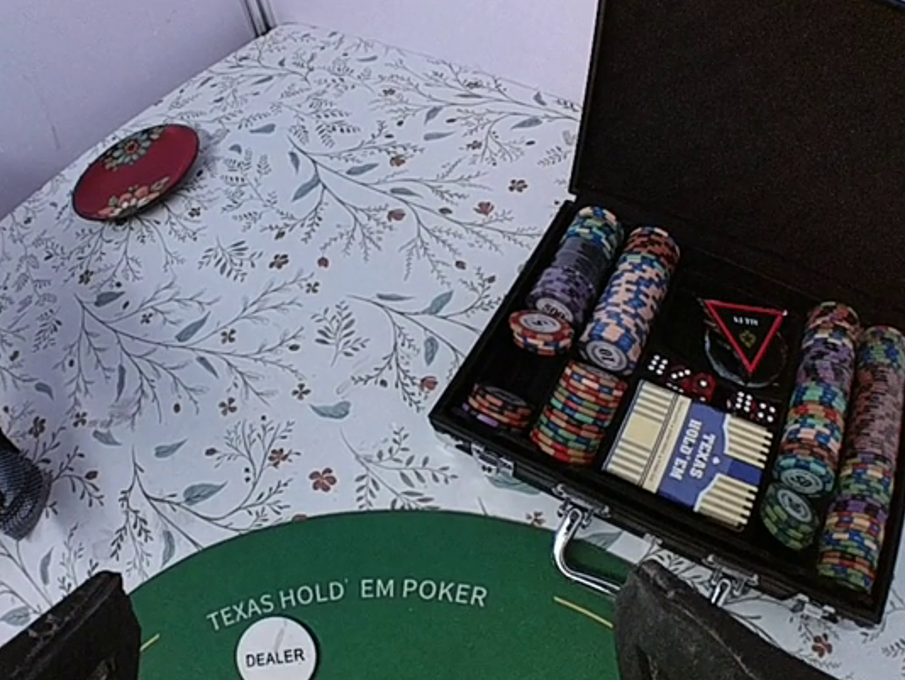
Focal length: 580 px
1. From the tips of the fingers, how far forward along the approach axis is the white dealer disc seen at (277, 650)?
Approximately 114mm.
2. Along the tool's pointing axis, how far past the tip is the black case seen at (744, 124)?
Approximately 266mm.
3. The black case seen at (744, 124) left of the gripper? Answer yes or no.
No.
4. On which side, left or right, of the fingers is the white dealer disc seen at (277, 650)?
Left.
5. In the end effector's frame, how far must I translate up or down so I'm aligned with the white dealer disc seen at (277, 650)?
Down 206mm.
